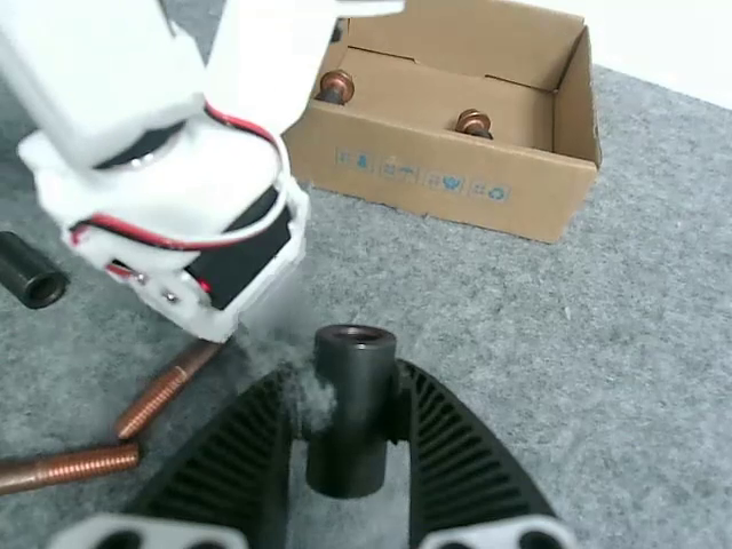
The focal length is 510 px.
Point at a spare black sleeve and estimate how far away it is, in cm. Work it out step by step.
Pixel: (29, 276)
Opposite edges: (8, 289), (42, 252)
Size in the image = √((42 - 8)² + (289 - 252)²) = 50 px
Actual size ≈ 1.9 cm
Depth = focal length · actual size / size in the image = 510 · 1.9 / 50 = 19.4 cm
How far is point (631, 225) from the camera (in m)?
0.284
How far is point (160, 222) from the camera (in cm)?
12.6
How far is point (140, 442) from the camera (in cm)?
18.1
